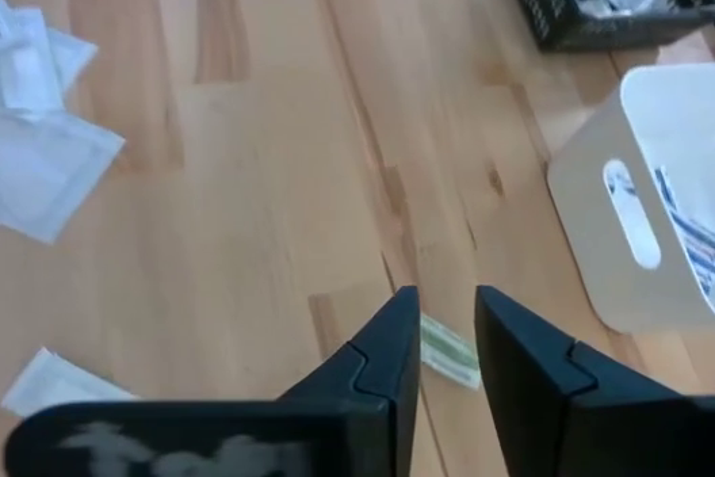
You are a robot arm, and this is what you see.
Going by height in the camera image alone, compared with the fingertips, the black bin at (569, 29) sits higher.
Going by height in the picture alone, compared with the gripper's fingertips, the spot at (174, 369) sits lower.
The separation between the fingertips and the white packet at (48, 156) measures 22 centimeters.
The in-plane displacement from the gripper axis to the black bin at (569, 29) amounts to 9 centimeters right and 8 centimeters up.
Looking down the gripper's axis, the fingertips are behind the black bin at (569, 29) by 22 centimeters.
